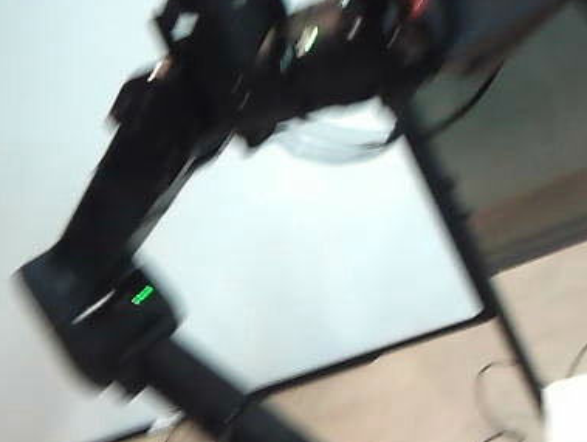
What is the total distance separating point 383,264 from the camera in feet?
3.490

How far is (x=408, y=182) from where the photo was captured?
3.307 ft

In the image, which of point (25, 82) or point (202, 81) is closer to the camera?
point (202, 81)

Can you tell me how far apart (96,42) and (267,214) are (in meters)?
0.379

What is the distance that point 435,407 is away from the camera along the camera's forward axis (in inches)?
80.81

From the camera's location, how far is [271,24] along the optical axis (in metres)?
0.346

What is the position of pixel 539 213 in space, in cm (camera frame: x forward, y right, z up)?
(288.1, 102.1, 3.2)

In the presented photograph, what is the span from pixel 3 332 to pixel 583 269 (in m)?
2.012

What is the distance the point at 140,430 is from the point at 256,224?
481mm

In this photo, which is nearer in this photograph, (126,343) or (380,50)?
(380,50)

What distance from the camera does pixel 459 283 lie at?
103.4 centimetres

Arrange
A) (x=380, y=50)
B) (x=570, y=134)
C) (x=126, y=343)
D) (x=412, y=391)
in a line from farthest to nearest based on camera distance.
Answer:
(x=570, y=134) → (x=412, y=391) → (x=126, y=343) → (x=380, y=50)

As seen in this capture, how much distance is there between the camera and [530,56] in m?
2.717

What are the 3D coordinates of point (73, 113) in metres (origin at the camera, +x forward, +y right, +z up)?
(1.158, -0.356, 0.174)

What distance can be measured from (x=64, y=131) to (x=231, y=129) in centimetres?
87.8

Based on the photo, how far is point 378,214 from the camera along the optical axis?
1038 mm

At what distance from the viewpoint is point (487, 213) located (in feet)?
9.641

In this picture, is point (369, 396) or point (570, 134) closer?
point (369, 396)

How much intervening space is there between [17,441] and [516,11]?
137.9cm

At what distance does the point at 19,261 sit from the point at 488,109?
81.61 inches

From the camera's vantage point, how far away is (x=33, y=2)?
112.5 cm

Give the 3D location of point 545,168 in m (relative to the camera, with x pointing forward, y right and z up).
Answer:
(2.821, 1.028, 0.214)

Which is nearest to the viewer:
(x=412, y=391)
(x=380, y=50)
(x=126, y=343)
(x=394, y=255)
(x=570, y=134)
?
(x=380, y=50)
